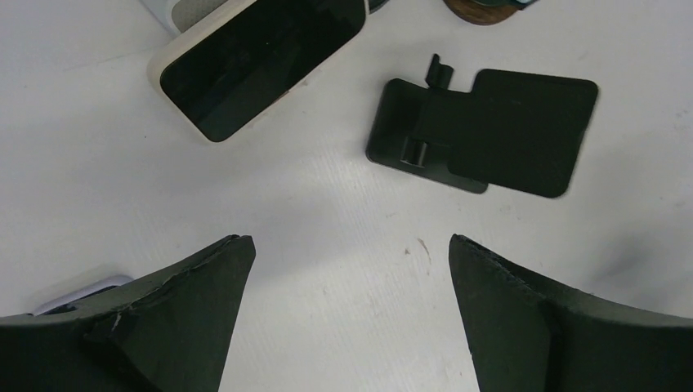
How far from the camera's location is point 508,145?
7.80 inches

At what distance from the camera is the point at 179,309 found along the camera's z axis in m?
0.091

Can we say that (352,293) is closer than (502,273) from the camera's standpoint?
No

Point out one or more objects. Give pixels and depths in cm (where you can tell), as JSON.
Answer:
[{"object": "cream-cased phone", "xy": [262, 57], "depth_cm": 22.5}, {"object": "pale support", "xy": [186, 11]}, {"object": "black folding stand", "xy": [485, 131], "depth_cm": 20.4}]

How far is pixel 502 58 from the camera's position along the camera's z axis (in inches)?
12.22

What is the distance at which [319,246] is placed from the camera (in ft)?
0.959

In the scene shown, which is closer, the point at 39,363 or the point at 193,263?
the point at 39,363

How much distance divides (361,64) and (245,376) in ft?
0.892

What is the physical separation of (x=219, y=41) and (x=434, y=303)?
10.42 inches

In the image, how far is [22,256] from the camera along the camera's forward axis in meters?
0.248

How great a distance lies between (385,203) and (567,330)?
235mm

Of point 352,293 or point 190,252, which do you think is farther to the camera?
point 352,293

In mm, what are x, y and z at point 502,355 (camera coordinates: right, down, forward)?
(41, 43, 96)

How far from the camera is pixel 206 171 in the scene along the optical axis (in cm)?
26.8

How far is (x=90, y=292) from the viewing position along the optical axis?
25.5 centimetres

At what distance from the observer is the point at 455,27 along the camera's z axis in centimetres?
29.9

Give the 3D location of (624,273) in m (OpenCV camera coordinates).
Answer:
(0.282, 0.076, 0.361)

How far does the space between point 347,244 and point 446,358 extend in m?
0.146
